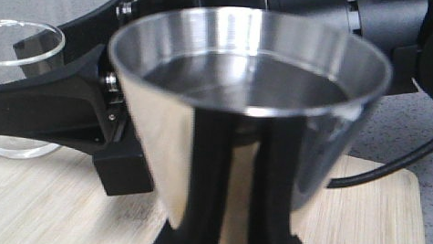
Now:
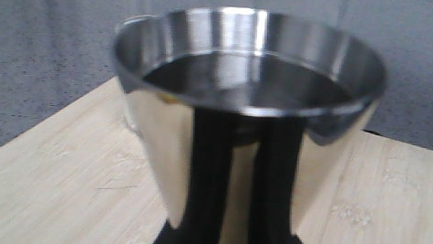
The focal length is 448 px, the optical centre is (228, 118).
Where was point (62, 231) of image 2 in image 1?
out of view
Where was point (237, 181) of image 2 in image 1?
moved
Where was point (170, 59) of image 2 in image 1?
moved
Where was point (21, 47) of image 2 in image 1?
out of view
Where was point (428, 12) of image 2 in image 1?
hidden
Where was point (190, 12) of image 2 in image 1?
moved
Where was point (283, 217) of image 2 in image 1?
on the gripper
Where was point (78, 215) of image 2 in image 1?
out of view
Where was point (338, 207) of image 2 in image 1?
hidden
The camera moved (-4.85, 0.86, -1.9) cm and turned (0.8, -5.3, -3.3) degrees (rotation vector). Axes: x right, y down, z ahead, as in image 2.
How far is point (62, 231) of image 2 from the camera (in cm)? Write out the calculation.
Same point in image 1: out of view, so can't triangulate
Depth by eye: about 20.6 cm
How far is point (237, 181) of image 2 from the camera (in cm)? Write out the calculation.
Same point in image 1: it moved, so can't triangulate
Depth by eye: about 6.6 cm
